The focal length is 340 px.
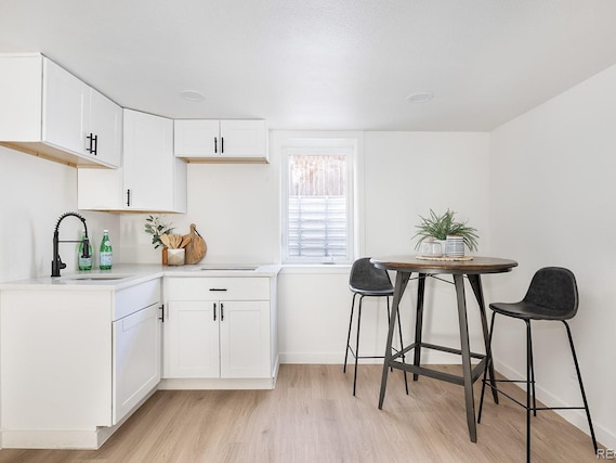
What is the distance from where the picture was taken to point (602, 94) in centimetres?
199

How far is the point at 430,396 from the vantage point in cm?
259

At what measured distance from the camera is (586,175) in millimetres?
2101

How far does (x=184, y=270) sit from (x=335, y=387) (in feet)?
5.12

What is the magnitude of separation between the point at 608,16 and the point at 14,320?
3.40 meters

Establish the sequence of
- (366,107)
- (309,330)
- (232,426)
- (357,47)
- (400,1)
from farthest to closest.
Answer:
1. (309,330)
2. (366,107)
3. (232,426)
4. (357,47)
5. (400,1)

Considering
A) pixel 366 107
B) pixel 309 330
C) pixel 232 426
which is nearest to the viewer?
pixel 232 426

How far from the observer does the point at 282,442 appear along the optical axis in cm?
203

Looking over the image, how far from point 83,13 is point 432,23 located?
1.60 m

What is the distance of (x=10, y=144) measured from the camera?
2.07 m

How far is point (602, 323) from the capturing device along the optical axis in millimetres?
1964

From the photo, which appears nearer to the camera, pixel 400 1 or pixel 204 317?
pixel 400 1

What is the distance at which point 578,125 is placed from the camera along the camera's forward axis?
7.10ft

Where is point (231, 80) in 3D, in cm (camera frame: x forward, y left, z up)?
(224, 50, 98)

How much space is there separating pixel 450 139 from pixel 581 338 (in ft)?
6.63

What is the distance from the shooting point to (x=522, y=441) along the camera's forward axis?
1990 millimetres

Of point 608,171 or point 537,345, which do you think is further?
point 537,345

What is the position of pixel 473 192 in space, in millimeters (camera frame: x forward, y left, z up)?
(3287, -1637, 386)

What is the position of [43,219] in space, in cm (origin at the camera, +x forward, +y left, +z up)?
(236, 178, 8)

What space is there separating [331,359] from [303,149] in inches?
82.7

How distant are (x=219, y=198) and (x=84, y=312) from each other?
158cm

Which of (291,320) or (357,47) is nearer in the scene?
(357,47)

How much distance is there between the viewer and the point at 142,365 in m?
2.38
